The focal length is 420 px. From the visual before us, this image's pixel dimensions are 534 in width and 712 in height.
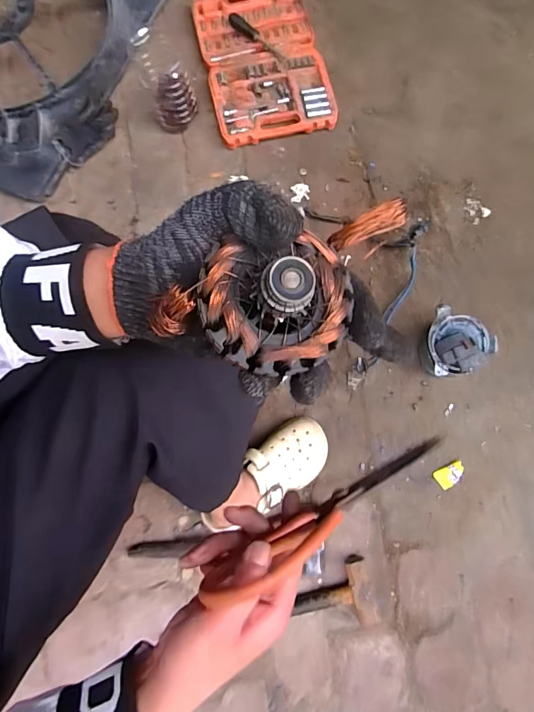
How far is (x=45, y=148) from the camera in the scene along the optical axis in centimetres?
84.4

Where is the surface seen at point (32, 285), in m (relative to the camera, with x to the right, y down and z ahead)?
(-0.146, -0.044, 0.258)

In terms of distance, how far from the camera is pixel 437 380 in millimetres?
780

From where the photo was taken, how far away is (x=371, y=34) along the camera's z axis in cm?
94.3

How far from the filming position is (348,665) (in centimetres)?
69.8

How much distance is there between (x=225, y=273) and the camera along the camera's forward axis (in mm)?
205

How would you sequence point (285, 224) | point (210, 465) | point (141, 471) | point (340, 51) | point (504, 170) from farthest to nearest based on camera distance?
point (340, 51), point (504, 170), point (210, 465), point (141, 471), point (285, 224)

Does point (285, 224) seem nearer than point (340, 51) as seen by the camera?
Yes

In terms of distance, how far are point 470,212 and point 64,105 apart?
2.767 feet

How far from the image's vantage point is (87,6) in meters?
0.96

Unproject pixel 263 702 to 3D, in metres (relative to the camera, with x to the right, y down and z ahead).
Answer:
(-0.006, 0.567, 0.682)

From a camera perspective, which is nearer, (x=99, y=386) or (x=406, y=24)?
(x=99, y=386)

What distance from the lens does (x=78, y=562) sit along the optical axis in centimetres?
41.3

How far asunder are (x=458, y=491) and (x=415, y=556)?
13.6 centimetres

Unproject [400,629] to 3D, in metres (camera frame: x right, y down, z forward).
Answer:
(0.226, 0.465, 0.707)

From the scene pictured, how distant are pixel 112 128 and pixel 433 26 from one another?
75.0 centimetres

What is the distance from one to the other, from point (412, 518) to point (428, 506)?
35 millimetres

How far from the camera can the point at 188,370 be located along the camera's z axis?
14.44 inches

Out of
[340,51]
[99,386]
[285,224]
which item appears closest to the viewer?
[285,224]

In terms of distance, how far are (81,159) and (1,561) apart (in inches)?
32.09

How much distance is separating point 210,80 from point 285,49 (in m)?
0.17

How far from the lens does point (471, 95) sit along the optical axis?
2.892 feet

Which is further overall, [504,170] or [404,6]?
[404,6]
